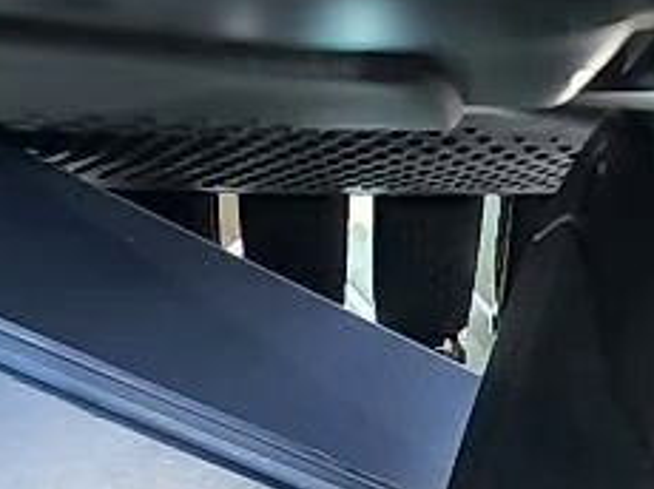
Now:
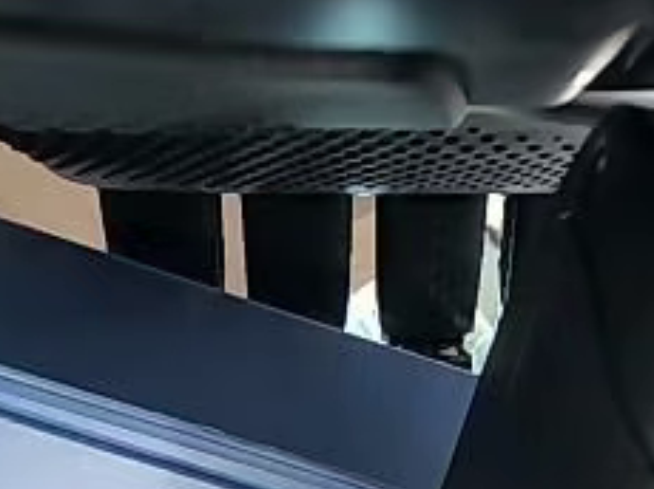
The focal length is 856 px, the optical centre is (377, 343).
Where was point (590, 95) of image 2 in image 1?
on the gripper
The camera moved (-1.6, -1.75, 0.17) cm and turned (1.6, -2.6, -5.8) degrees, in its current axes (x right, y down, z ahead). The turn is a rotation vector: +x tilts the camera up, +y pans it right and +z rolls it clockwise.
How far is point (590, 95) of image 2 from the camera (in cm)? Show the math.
Match in image 1: it moves with the camera, so can't triangulate
Estimated depth ≈ 7.0 cm
